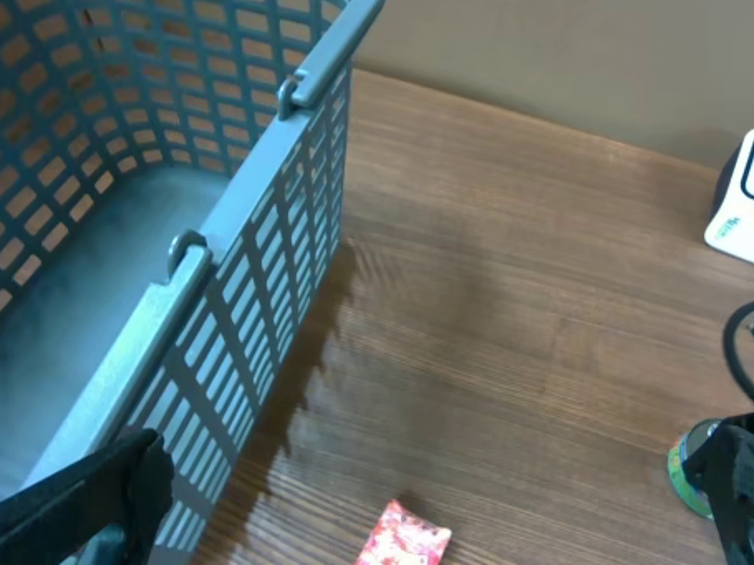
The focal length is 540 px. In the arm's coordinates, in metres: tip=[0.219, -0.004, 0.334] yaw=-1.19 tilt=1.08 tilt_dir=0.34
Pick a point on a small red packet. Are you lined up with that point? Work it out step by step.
Small red packet: pixel (408, 540)
Spot straight below the gripper: below the image
Error right in the image ≈ 0.009 m
Error up in the image ≈ 0.033 m
Image right, in the arm's axes = (cos(yaw), sin(yaw)) = (cos(-1.19), sin(-1.19)) = (0.372, -0.928)
Image up, in the arm's axes = (-sin(yaw), cos(yaw)) = (0.928, 0.372)
Move = error right · image right + error up · image up = 0.009 · (0.372, -0.928) + 0.033 · (0.928, 0.372) = (0.034, 0.004) m
New position = tip + move = (0.219, -0.004) + (0.034, 0.004) = (0.253, 0.000) m
Length of the move = √(0.034² + 0.004²) = 0.034 m
Lined up (within 0.02 m)? 0.034 ≥ 0.02, so no
